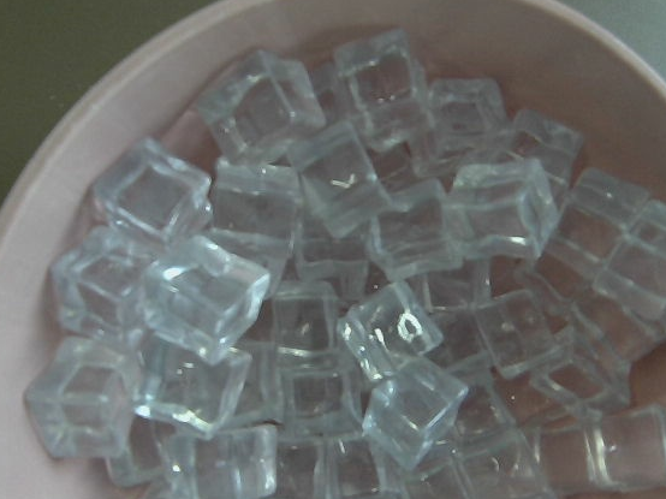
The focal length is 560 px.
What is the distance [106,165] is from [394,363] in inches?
3.98

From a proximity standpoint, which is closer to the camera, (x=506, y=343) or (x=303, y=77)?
(x=303, y=77)

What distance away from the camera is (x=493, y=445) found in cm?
18.2

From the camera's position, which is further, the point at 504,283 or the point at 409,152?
the point at 504,283

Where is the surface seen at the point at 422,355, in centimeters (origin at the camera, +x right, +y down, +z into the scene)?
(2.8, 3.4, 17.7)

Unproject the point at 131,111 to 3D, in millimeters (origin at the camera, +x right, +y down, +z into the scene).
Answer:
(-45, -31, 123)

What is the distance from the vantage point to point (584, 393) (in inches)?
7.12

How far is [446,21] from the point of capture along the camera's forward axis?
143 millimetres

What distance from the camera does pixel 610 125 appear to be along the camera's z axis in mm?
160

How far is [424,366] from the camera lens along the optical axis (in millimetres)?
175

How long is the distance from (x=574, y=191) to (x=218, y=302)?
0.354ft

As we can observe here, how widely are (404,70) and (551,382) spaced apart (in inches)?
4.33

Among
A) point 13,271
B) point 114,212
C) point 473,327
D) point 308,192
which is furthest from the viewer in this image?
point 473,327

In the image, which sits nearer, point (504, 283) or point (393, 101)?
point (393, 101)

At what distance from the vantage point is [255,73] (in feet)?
0.469

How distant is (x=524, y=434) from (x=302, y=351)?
7.9 cm

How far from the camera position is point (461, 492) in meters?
0.177

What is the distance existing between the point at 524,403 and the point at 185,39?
152 millimetres

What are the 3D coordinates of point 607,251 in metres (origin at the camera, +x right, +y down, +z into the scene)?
(0.081, 0.001, 0.166)

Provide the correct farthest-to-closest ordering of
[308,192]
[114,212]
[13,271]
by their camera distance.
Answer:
[308,192], [114,212], [13,271]

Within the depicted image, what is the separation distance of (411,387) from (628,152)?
93 millimetres

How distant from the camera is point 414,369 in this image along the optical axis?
0.569 feet

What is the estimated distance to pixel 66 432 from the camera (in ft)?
0.454
